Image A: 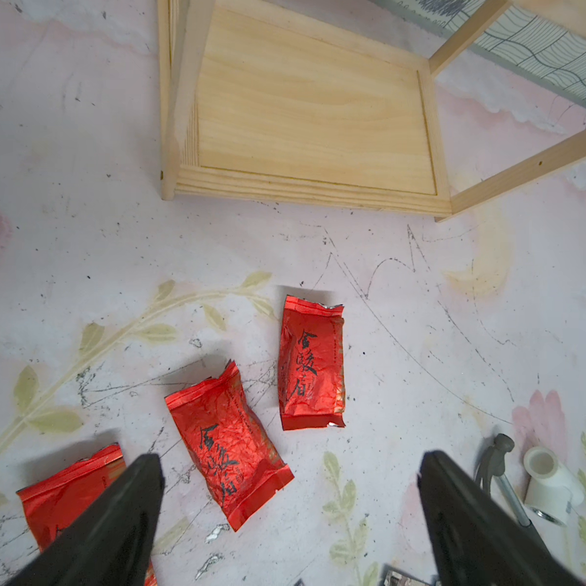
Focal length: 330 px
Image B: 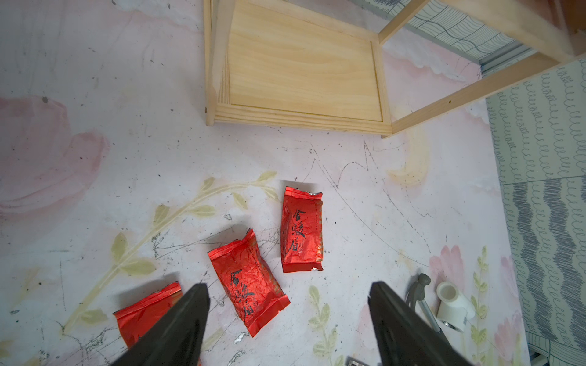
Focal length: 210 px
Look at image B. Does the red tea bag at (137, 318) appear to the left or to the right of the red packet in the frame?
Left

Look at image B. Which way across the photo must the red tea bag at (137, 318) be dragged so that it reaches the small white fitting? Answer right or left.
Right

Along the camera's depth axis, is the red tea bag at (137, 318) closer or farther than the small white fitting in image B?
Closer

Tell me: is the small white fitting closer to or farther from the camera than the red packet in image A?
Farther

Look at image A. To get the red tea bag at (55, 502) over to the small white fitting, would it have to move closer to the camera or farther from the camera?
Farther

